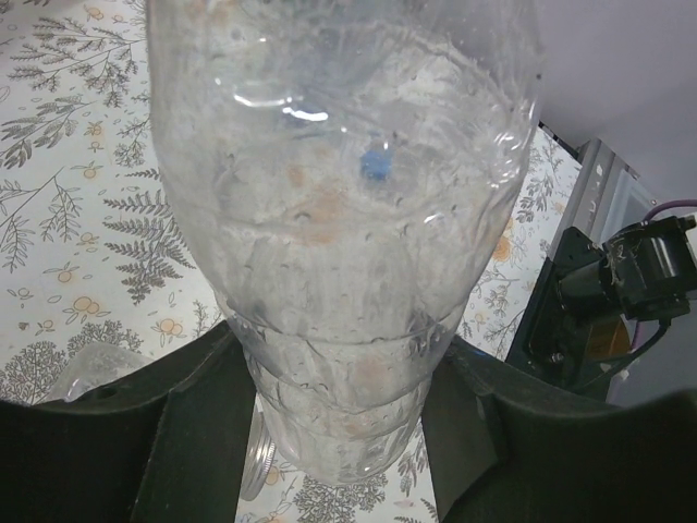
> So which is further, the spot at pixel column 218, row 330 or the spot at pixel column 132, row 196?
spot at pixel column 132, row 196
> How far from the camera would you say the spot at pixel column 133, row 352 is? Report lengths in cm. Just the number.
30.5
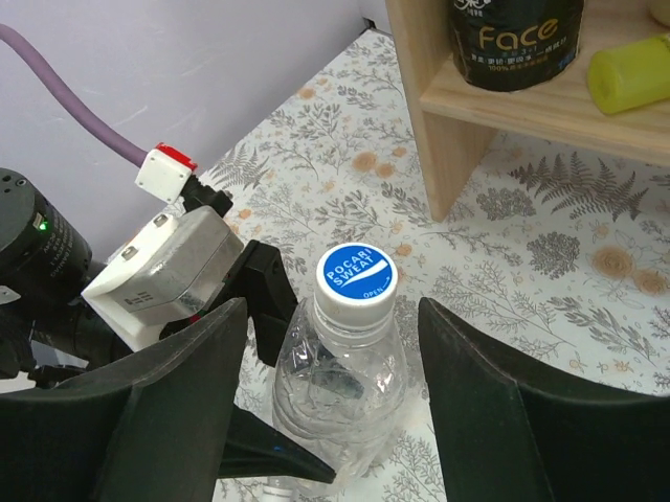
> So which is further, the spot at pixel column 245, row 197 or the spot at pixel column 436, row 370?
spot at pixel column 245, row 197
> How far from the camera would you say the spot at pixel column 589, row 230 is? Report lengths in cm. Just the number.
48.4
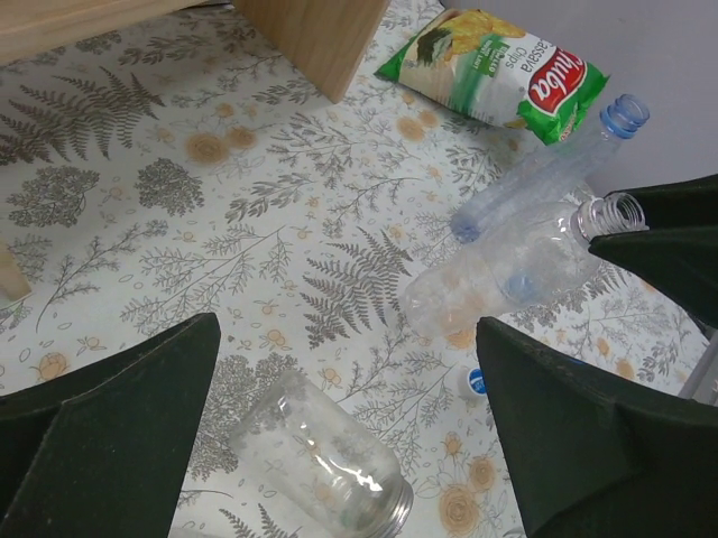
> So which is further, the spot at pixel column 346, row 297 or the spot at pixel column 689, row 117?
spot at pixel column 689, row 117
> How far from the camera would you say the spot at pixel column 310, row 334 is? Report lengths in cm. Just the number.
39.8
